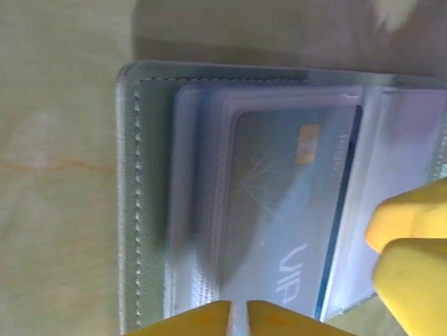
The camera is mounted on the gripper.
the gold-orange chip at pixel 309,138 distance (gripper tips):
4.6 cm
